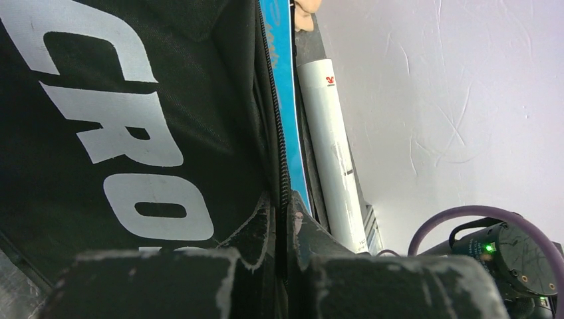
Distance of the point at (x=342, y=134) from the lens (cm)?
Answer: about 52.1 centimetres
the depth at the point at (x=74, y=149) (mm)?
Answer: about 169 millimetres
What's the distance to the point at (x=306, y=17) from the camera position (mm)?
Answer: about 559 millimetres
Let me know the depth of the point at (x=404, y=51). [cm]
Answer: about 62.5 centimetres
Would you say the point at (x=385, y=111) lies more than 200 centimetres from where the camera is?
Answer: no
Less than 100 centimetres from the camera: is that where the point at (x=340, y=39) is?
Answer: yes
